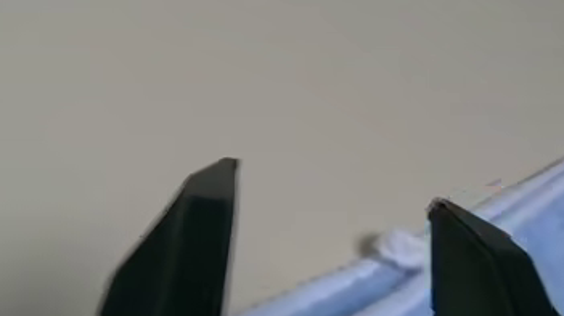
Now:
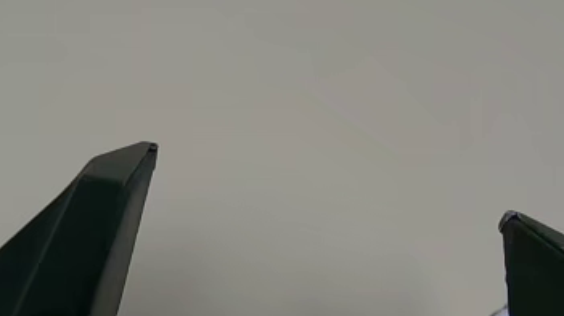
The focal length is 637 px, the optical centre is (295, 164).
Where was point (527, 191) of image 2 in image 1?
hidden
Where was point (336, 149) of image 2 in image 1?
out of view
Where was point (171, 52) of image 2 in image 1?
out of view
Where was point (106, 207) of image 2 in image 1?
on the gripper
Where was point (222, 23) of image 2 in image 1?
out of view
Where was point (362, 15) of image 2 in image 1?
[52, 62]
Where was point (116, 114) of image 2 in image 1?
out of view
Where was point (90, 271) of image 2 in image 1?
on the gripper
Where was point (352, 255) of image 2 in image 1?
out of view
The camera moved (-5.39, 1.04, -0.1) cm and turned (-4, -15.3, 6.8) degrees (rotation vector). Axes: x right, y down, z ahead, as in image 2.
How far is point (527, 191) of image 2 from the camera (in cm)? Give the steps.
In image 1: hidden, so can't triangulate
Depth ≈ 21.0 cm
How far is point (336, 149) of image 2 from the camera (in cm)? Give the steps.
In image 1: out of view, so can't triangulate
Depth ≈ 20.9 cm
